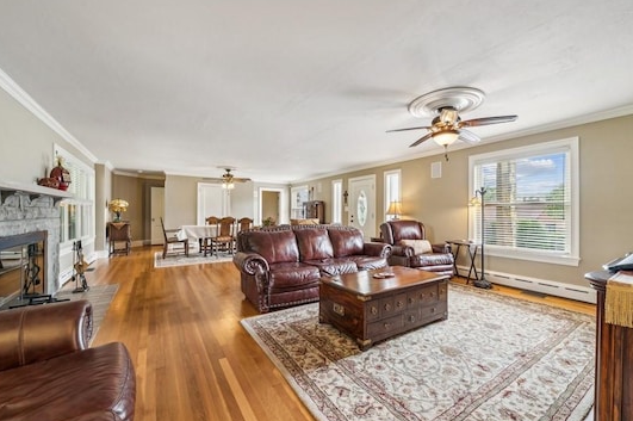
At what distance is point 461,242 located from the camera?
4.56 metres

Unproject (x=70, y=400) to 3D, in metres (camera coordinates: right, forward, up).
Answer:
(-0.88, 1.07, -0.69)

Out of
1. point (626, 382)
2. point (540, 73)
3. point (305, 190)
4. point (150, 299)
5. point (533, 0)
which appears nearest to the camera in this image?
point (626, 382)

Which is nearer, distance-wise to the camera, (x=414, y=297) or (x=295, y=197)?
(x=414, y=297)

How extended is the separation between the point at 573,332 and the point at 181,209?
30.4 feet

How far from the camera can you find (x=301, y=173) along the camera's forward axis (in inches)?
347

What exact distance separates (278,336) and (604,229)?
4116mm

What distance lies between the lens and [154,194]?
31.0 feet

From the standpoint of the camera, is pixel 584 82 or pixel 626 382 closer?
pixel 626 382

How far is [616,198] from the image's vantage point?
121 inches

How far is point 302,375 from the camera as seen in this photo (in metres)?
1.97

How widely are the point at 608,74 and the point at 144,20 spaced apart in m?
3.77

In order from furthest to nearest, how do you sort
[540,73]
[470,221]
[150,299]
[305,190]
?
1. [305,190]
2. [470,221]
3. [150,299]
4. [540,73]

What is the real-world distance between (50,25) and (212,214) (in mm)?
7601

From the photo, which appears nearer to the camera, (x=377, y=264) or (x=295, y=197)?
(x=377, y=264)

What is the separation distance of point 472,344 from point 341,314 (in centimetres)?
117

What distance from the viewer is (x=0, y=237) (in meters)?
2.42

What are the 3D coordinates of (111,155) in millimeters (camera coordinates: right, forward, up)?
(-4450, 6447, 1198)

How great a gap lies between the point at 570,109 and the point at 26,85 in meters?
5.89

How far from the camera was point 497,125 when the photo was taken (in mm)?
3658

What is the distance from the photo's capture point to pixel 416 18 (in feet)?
5.65

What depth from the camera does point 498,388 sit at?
1.73 meters

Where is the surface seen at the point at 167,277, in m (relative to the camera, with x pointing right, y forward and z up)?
(-2.60, 5.11, -1.19)
